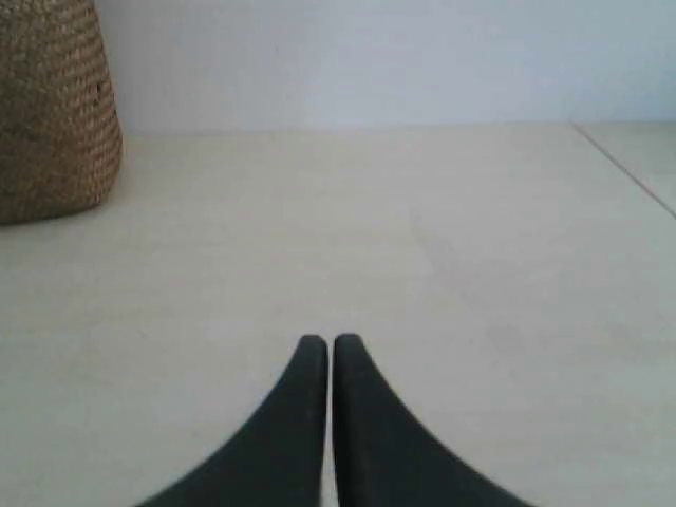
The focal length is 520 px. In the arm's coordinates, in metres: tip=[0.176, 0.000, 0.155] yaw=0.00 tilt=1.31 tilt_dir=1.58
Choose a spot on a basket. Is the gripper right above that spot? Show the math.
Basket: at (54, 107)
Going straight down, the gripper lands: below the picture
Gap right in the picture ≈ -0.244 m
Gap up in the picture ≈ 0.354 m
Picture right, in the arm's axes = (cos(yaw), sin(yaw)) = (cos(0.00), sin(0.00)) = (1.000, 0.000)
Picture up, in the arm's axes = (-sin(yaw), cos(yaw)) = (0.000, 1.000)
Move = gap right × picture right + gap up × picture up = -0.244 × (1.000, 0.000) + 0.354 × (0.000, 1.000) = (-0.244, 0.354) m
Goal = tip + move = (0.176, 0.000) + (-0.244, 0.354) = (-0.068, 0.354) m
Distance to move = √((-0.244)² + 0.354²) = 0.430 m
Lined up (within 0.02 m)? 0.430 ≥ 0.02, so no
